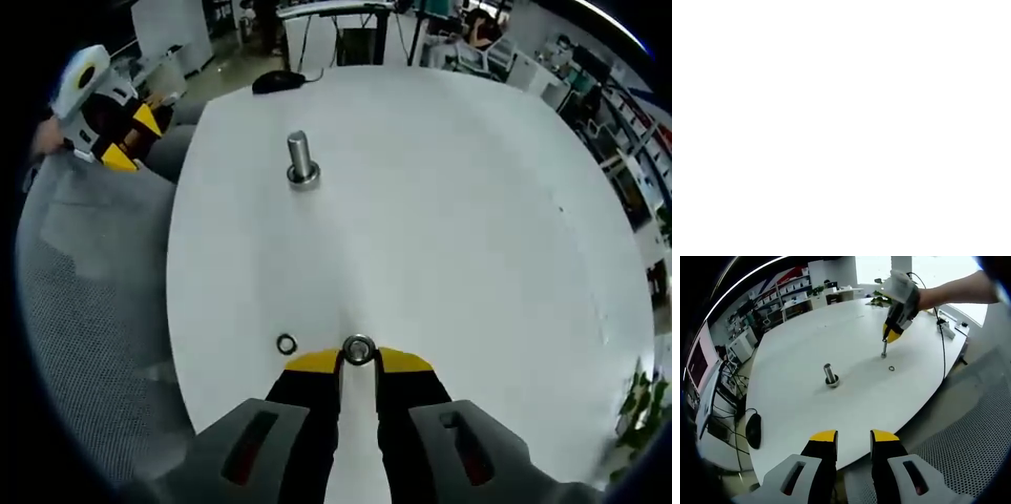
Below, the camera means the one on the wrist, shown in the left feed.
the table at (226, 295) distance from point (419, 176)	25.3 centimetres
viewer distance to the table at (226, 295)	19.1 centimetres
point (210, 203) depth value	23.4 centimetres
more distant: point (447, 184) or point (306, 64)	point (306, 64)
